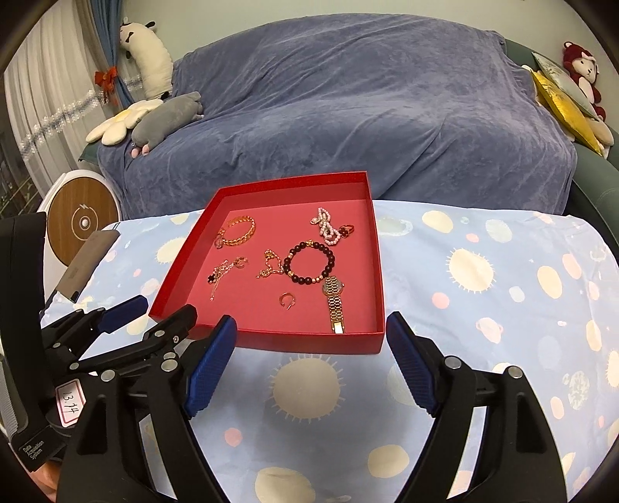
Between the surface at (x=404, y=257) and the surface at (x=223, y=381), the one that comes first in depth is the surface at (x=223, y=381).
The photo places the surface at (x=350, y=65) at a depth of 81.5 centimeters.
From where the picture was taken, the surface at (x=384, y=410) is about 16.4 centimeters away.
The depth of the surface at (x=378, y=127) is 64.1 centimeters.
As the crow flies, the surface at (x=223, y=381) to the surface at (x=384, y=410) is 15.6 centimeters.
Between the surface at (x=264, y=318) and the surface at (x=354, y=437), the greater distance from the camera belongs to the surface at (x=264, y=318).
